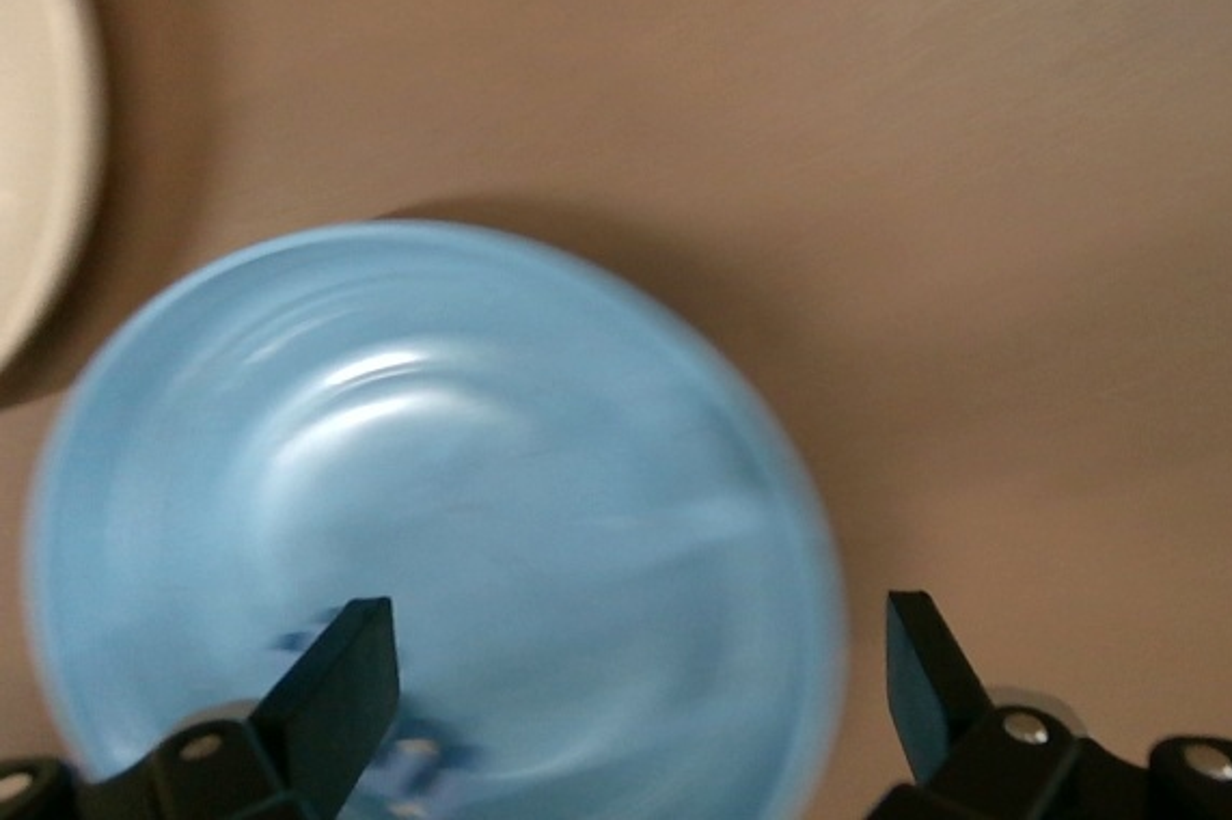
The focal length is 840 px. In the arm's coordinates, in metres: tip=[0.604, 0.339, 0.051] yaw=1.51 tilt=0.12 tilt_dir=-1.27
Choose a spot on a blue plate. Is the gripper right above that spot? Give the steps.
Blue plate: pixel (434, 475)
Going straight down, the gripper lands at: (671, 514)
Error right in the picture ≈ -0.061 m
Error up in the picture ≈ 0.008 m
Picture right, in the arm's axes = (cos(yaw), sin(yaw)) = (cos(1.51), sin(1.51)) = (0.061, 0.998)
Picture up, in the arm's axes = (-sin(yaw), cos(yaw)) = (-0.998, 0.061)
Move = error right · picture right + error up · picture up = -0.061 · (0.061, 0.998) + 0.008 · (-0.998, 0.061) = (-0.012, -0.060) m
New position = tip + move = (0.604, 0.339) + (-0.012, -0.060) = (0.592, 0.279) m
Length of the move = √((-0.012)² + (-0.060)²) = 0.061 m
Lined up (within 0.02 m)? 0.061 ≥ 0.02, so no
